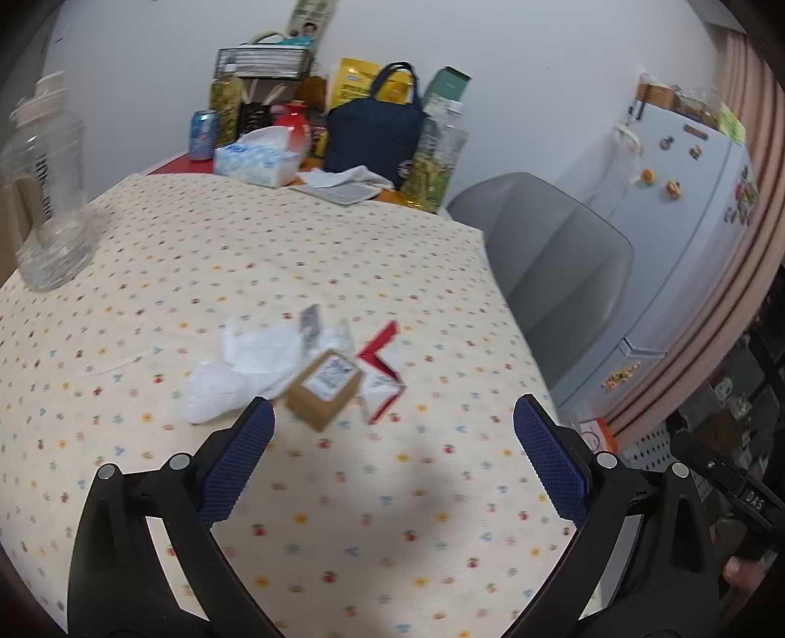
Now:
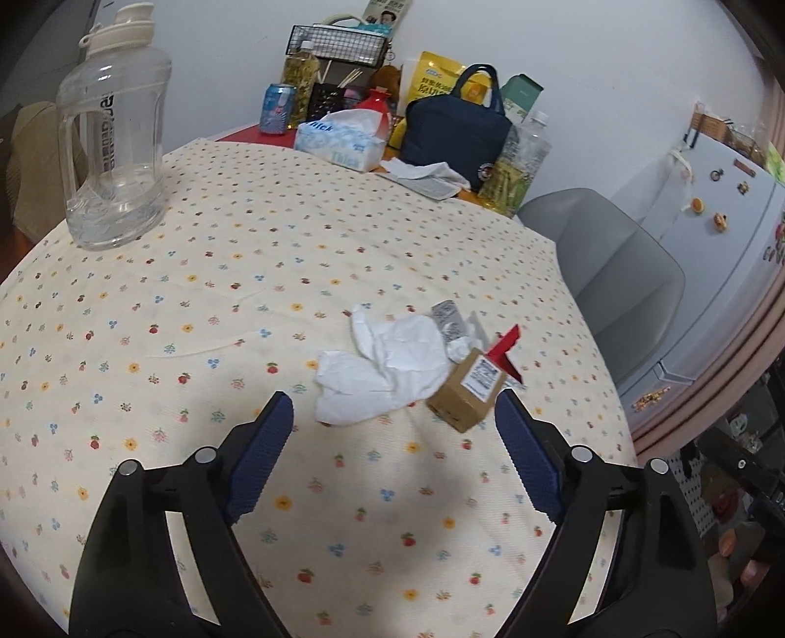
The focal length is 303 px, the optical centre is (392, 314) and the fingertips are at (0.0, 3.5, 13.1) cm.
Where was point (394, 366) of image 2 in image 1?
[240, 370]
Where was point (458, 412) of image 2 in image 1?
[306, 411]
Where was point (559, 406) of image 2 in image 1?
[452, 401]
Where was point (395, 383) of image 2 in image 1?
[238, 385]
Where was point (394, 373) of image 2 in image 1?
[238, 376]
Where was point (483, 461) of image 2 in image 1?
[342, 461]
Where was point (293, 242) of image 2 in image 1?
[192, 267]
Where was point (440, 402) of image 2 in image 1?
[291, 402]
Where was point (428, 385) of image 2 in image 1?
[269, 387]
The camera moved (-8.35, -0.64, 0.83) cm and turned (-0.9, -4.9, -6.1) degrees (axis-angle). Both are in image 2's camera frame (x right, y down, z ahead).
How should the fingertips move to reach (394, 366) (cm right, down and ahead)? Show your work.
Match in image 1: (240, 370)
Lens distortion: too large to triangulate
Estimated depth ≈ 16.6 cm
Right of the camera = (x - centre x) × depth / focal length = (394 - 392) × 16.6 / 303 = 0.1 cm
Down from the camera = (y - centre y) × depth / focal length = (366 - 314) × 16.6 / 303 = 2.8 cm
From the fingertips = (right, down, depth) - fingertips = (0.1, 2.8, 16.6) - (0.0, 3.5, 13.1) = (0.1, -0.7, 3.5) cm
Would the fingertips close on that exact spot? no
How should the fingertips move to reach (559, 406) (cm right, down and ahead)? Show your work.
Match in image 1: (452, 401)
Lens distortion: too large to triangulate
Estimated depth ≈ 22.5 cm
Right of the camera ≈ 14.5 cm
Down from the camera ≈ 8.0 cm
From the fingertips = (right, down, depth) - fingertips = (14.5, 8.0, 22.5) - (0.0, 3.5, 13.1) = (14.5, 4.5, 9.4) cm
Would the fingertips close on that exact spot? no
